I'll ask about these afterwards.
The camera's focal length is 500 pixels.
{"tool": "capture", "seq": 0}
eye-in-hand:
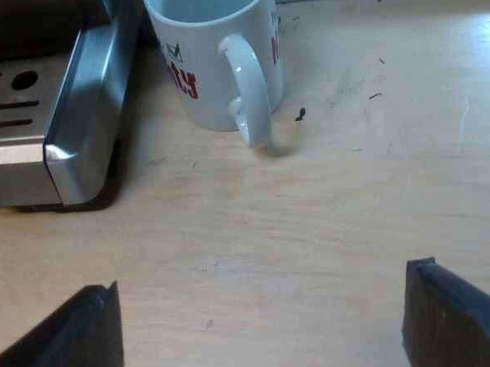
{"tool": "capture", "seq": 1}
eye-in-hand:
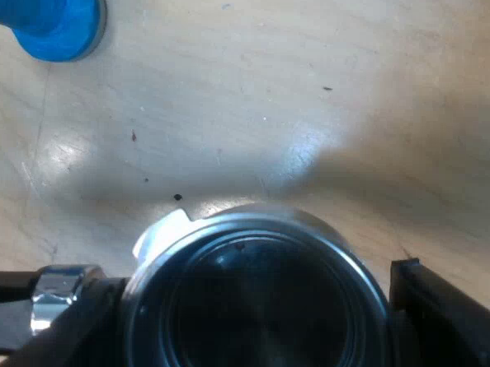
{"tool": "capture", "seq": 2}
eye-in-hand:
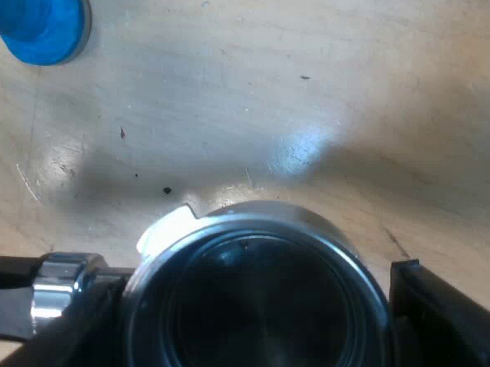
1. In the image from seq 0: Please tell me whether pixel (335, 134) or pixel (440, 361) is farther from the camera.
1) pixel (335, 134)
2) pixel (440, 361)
1) pixel (335, 134)
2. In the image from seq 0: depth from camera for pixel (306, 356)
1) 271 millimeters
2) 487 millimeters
1) 271 millimeters
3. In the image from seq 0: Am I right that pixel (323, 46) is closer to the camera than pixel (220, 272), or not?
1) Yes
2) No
2) No
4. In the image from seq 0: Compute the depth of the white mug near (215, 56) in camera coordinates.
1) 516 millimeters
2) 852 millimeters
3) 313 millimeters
3) 313 millimeters
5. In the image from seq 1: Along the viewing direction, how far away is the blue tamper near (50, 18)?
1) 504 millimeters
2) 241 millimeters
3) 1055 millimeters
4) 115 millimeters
2) 241 millimeters
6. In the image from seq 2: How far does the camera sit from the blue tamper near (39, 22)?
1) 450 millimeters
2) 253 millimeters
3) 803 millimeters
2) 253 millimeters
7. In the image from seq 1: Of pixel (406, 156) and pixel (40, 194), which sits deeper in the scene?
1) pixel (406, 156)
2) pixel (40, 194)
2) pixel (40, 194)
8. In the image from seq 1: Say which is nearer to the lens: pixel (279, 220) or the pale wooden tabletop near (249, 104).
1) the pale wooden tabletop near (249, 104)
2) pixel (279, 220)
2) pixel (279, 220)
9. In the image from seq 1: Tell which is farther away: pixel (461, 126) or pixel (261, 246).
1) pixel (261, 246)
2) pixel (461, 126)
2) pixel (461, 126)
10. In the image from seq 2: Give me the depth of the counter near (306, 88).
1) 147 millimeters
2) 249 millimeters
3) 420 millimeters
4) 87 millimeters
2) 249 millimeters
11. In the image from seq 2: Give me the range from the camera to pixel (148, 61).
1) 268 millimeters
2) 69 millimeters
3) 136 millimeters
1) 268 millimeters
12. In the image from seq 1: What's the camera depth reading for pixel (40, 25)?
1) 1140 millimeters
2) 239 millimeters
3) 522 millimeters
2) 239 millimeters
